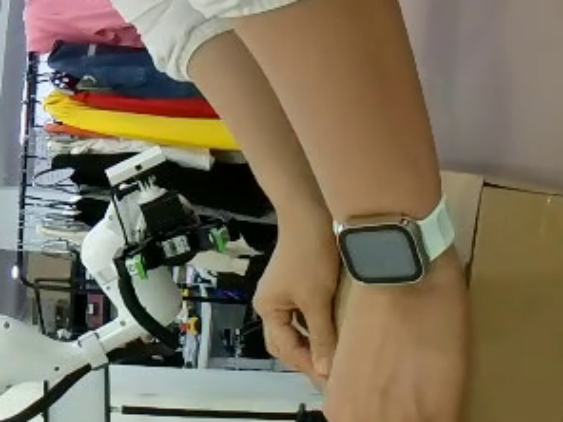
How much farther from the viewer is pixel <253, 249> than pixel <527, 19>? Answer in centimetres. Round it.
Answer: It's 164 centimeters farther away.
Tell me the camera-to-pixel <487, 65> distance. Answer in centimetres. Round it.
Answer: Somewhere near 53 centimeters.
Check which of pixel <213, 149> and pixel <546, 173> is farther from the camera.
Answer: Pixel <213, 149>, it's more distant.
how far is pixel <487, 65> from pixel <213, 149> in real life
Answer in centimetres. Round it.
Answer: Around 147 centimeters.
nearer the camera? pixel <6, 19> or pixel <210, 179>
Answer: It looks like pixel <210, 179> is nearer.
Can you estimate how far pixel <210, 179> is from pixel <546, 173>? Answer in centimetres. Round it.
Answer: 161 centimeters
